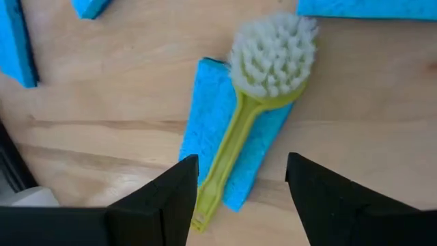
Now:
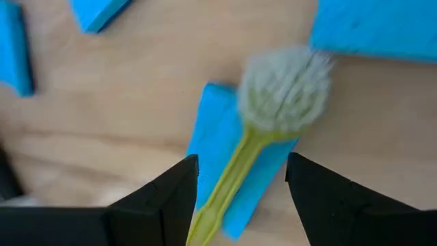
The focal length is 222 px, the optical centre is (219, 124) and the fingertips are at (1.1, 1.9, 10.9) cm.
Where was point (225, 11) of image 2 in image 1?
out of view
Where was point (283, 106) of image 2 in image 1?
[272, 72]
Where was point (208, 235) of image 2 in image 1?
[210, 208]
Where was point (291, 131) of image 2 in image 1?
[283, 96]
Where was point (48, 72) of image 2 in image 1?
[50, 62]
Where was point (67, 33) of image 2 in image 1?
[65, 21]
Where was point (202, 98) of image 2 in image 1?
[197, 74]
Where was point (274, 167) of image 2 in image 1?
[270, 135]
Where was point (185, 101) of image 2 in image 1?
[181, 79]
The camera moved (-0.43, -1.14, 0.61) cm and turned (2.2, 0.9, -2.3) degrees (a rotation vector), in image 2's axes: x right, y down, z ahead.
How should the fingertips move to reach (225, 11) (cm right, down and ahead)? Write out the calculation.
In image 1: out of view, so can't triangulate
Estimated depth ≈ 12.5 cm
Right of the camera = (x - centre x) * depth / focal length = (225 - 219) * 12.5 / 222 = 0.3 cm
Down from the camera = (y - centre y) * depth / focal length = (11 - 124) * 12.5 / 222 = -6.4 cm
From the fingertips = (right, down, depth) - fingertips = (0.3, -6.4, 12.5) - (1.1, 1.9, 10.9) = (-0.8, -8.3, 1.6) cm
Between the fingers? no
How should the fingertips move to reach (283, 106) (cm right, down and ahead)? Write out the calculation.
In image 1: (272, 72)
Lens distortion: small
With the camera's turn undone = (272, 72) rotated by (-2.2, -0.9, 2.3) degrees = (270, 83)
Disparity in y = 83 - 106 = -23 px
Pixels from centre = 83 - 124 = -41 px
Depth = (focal length * move down - pixels from centre * move ahead) / disparity = (222 * (-1.14) - (-41) * 0.61) / (-23) = (-253.08 - (-25.01)) / (-23) = -228.07 / (-23) = 9.9 cm
Right of the camera = (x - centre x) * depth / focal length = (283 - 219) * 9.9 / 222 = 2.9 cm
Down from the camera = (y - centre y) * depth / focal length = (106 - 124) * 9.9 / 222 = -0.8 cm
From the fingertips = (right, down, depth) - fingertips = (2.9, -0.8, 9.9) - (1.1, 1.9, 10.9) = (1.8, -2.7, -1.0) cm
Between the fingers? no
